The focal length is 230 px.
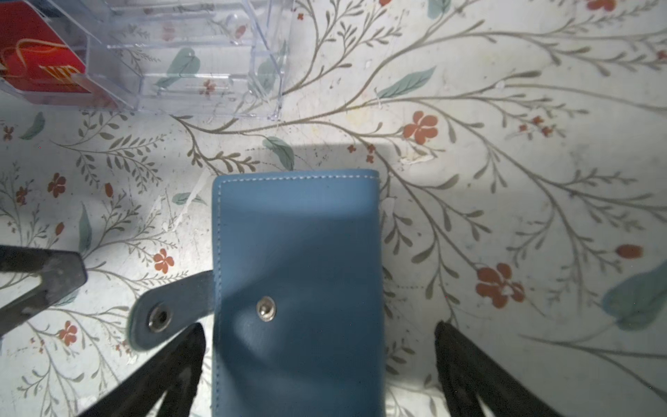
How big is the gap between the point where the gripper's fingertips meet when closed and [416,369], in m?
0.05

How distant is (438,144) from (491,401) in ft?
0.30

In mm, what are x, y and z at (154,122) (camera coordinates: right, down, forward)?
(-108, -49, 151)

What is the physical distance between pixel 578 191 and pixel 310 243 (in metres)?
0.12

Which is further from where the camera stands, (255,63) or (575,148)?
(255,63)

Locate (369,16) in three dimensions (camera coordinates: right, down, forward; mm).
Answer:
(25, -93, 124)

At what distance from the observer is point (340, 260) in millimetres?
91

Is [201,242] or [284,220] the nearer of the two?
[284,220]

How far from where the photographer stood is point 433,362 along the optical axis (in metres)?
0.11

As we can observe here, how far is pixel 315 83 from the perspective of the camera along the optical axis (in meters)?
0.13

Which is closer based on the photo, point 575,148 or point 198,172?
point 575,148

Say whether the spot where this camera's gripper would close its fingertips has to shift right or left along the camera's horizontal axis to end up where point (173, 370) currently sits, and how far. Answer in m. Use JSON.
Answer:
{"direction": "left", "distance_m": 0.045}

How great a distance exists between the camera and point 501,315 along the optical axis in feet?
0.34

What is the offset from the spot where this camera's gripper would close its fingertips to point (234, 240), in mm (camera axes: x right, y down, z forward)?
(-36, -36, 5)

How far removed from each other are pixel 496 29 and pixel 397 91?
5.1 cm

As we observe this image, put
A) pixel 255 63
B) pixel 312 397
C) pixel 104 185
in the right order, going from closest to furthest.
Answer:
pixel 312 397, pixel 255 63, pixel 104 185

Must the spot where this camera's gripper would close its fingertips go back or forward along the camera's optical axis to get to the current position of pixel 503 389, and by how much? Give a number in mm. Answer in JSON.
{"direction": "back", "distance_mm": 31}

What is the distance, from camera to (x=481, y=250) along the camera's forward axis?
0.348ft

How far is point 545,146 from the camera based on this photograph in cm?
10.3

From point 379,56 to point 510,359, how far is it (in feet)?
0.48

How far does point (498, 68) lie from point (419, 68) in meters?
0.04

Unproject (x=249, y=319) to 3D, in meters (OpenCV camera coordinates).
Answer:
(-0.029, 0.045, 0.096)

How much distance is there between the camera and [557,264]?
0.10 m

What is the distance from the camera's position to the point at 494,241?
0.10m

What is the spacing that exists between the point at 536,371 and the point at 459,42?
142 millimetres

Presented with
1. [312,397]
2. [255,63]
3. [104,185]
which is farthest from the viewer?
[104,185]

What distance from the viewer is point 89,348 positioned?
0.15 metres
